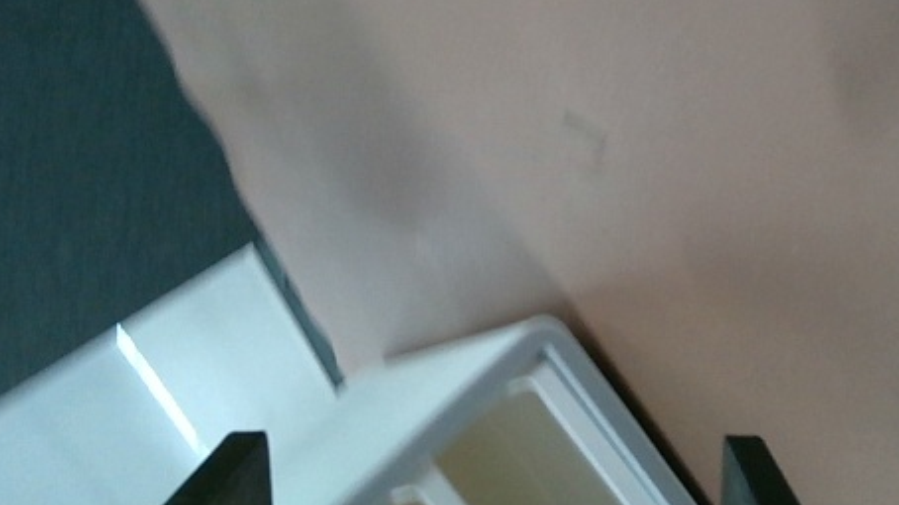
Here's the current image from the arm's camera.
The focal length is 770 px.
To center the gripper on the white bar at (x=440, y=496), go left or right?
Left
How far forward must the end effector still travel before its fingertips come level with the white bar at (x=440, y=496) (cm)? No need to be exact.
Approximately 14 cm
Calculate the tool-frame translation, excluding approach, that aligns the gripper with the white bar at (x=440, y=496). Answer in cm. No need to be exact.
3 cm to the left, 7 cm down
